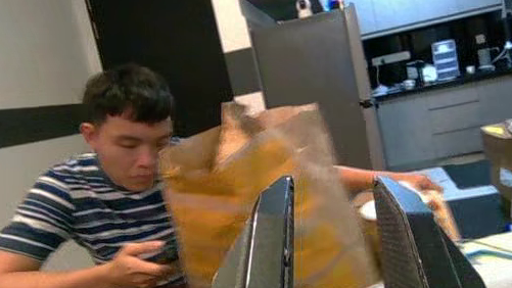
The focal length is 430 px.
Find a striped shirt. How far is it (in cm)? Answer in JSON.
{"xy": [74, 203], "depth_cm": 93.2}
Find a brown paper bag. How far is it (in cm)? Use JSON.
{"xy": [217, 172], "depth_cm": 37.5}
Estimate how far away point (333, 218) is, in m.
0.446
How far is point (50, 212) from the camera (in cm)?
90.0
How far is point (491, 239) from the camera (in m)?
0.614
